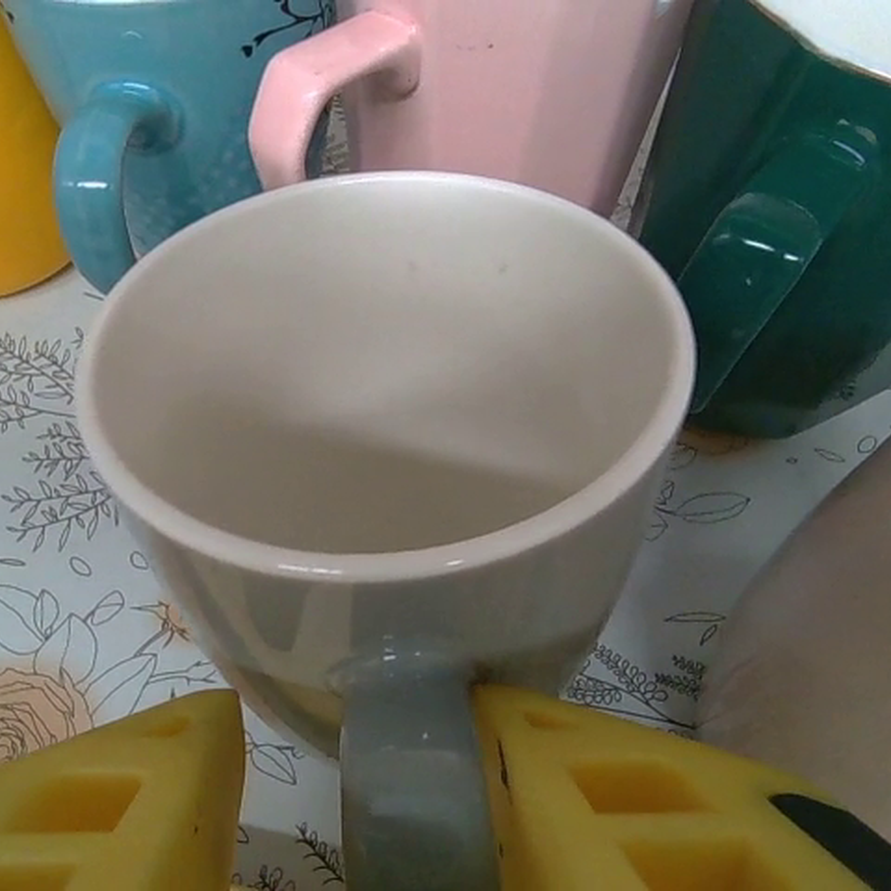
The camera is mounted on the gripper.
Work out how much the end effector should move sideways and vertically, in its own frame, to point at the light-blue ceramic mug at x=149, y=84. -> left 4.4 centimeters, up 7.7 centimeters
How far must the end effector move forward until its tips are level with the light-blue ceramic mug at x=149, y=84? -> 10.7 centimeters
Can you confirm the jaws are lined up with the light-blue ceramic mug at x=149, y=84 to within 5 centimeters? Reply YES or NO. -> NO
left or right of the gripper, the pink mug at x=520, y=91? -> right
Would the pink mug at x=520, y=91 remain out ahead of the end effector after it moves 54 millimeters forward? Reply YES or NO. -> YES
